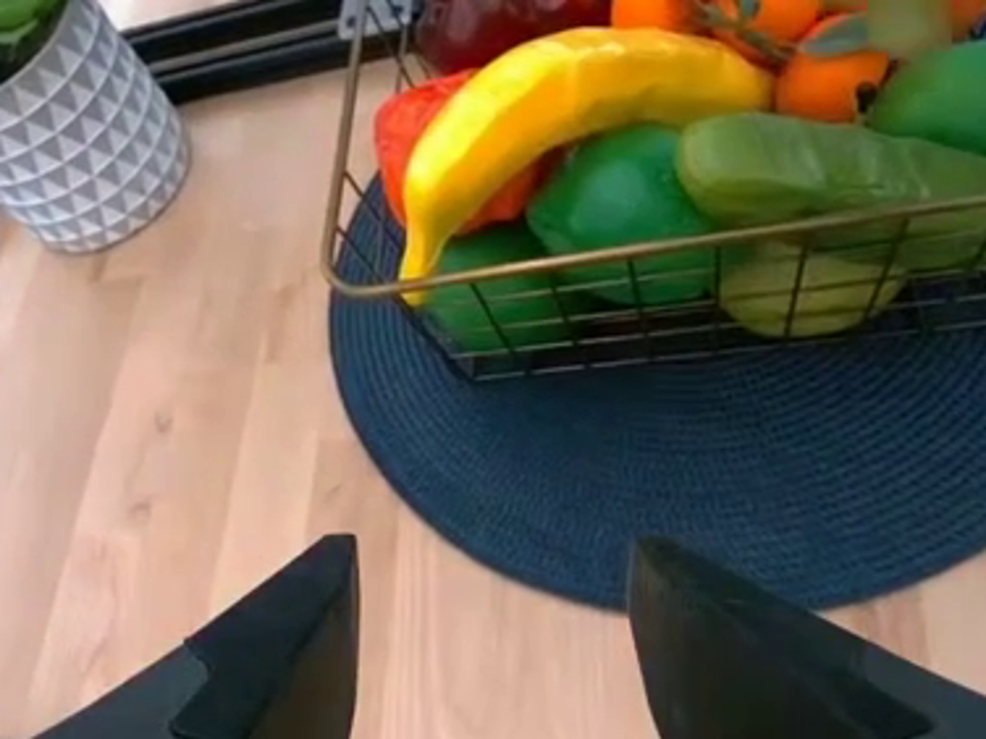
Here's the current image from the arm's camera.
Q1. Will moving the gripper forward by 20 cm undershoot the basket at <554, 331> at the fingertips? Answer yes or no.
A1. yes

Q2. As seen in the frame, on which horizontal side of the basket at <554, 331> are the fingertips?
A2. left

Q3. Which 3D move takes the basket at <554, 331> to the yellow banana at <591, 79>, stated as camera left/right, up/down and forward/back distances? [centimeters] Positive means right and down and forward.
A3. [+0.2, -7.8, -6.7]

